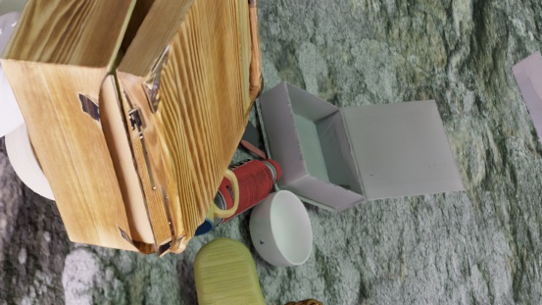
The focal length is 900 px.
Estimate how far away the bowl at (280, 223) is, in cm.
126.3
